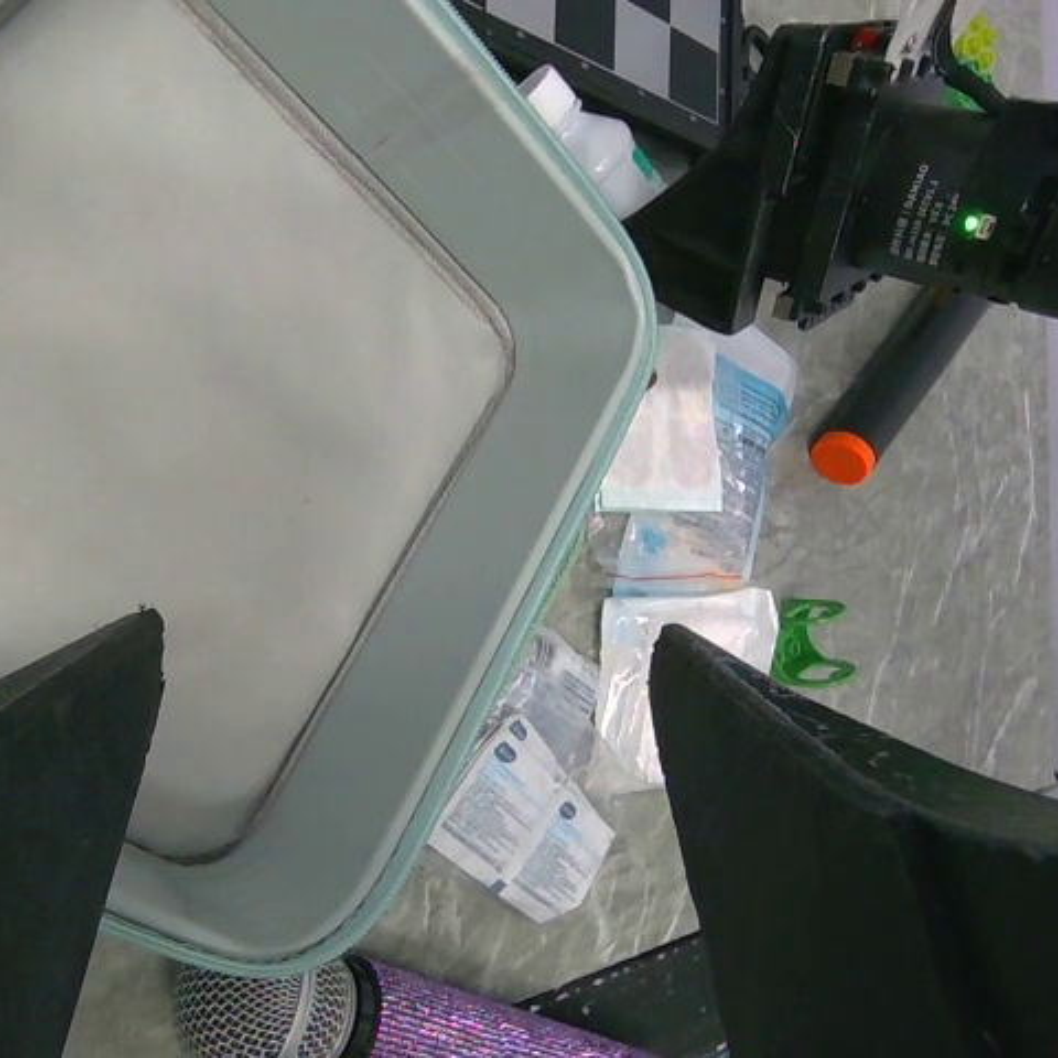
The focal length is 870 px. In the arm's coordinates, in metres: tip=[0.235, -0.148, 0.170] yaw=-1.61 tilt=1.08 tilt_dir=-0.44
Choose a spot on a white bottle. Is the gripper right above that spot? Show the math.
White bottle: pixel (605, 148)
Spot straight below the gripper: (139, 613)
Offset right in the picture ≈ 0.166 m
Offset up in the picture ≈ 0.186 m
Picture right, in the arm's axes = (cos(yaw), sin(yaw)) = (cos(-1.61), sin(-1.61)) = (-0.039, -0.999)
Picture up, in the arm's axes = (-sin(yaw), cos(yaw)) = (0.999, -0.039)
Move = offset right × picture right + offset up × picture up = 0.166 × (-0.039, -0.999) + 0.186 × (0.999, -0.039) = (0.179, -0.173) m
Target = tip + move = (0.235, -0.148) + (0.179, -0.173) = (0.414, -0.321) m
Distance to move = √(0.179² + (-0.173)²) = 0.249 m
Lined up (within 0.02 m)? 0.249 ≥ 0.02, so no
